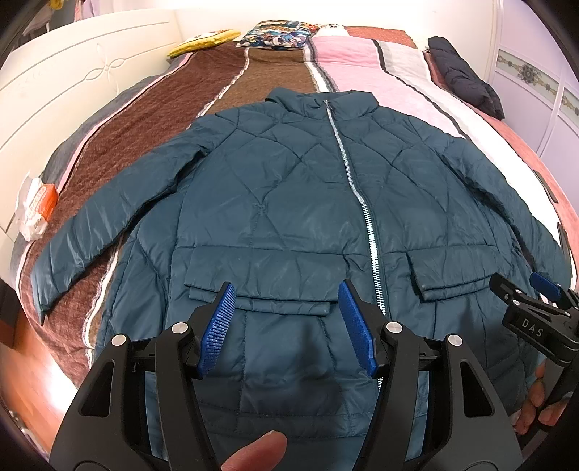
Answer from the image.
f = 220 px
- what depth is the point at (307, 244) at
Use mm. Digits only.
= 201
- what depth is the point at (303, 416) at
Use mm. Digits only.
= 121
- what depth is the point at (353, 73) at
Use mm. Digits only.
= 693
